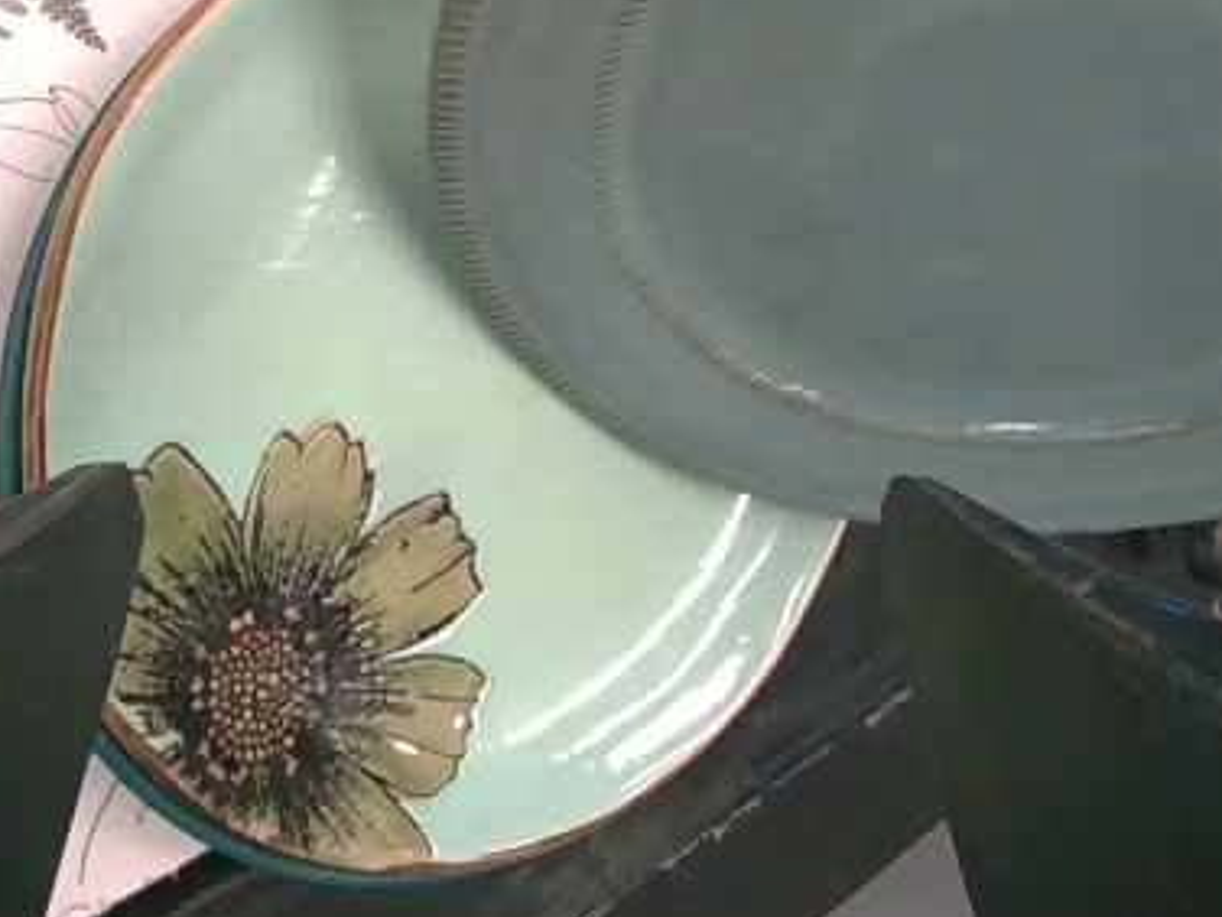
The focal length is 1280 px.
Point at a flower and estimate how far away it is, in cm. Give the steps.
Location: (264, 677)
Opposite edges: (284, 851), (324, 427)
Span in pixels = sqrt((324 - 284)^2 + (851 - 427)^2) = 426 px
Real span: about 7.9 cm
Depth = focal length * real span / span in pixels = 1280 * 7.9 / 426 = 23.7 cm
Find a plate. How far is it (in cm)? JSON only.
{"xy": [437, 622], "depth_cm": 26.4}
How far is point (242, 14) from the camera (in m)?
0.196
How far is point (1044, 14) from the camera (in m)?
0.201
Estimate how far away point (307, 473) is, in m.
0.242
